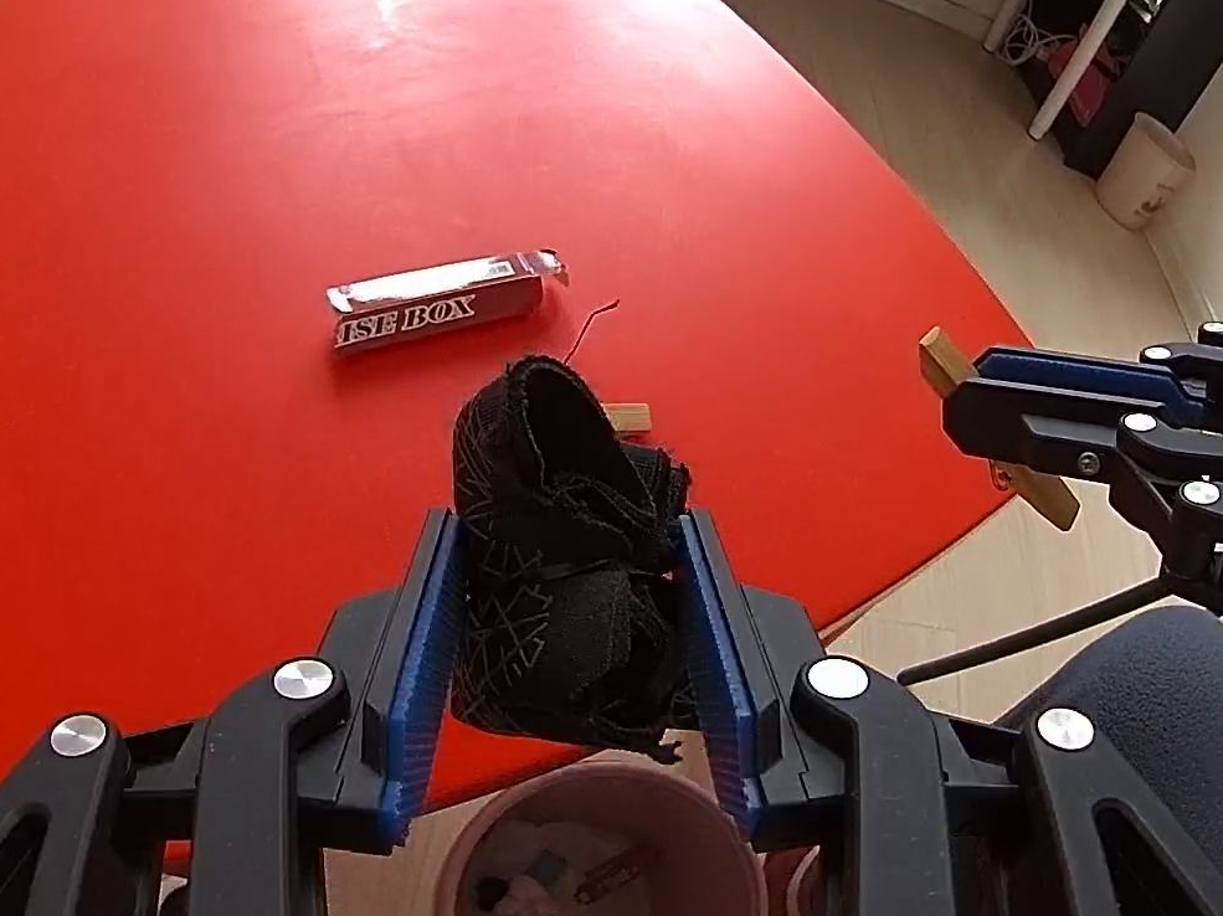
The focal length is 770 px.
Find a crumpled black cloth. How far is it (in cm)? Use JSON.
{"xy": [563, 564], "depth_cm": 10.5}
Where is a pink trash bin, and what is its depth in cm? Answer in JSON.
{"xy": [600, 911], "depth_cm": 51.6}
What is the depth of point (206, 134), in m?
0.338
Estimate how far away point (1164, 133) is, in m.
1.310
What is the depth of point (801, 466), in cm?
28.3
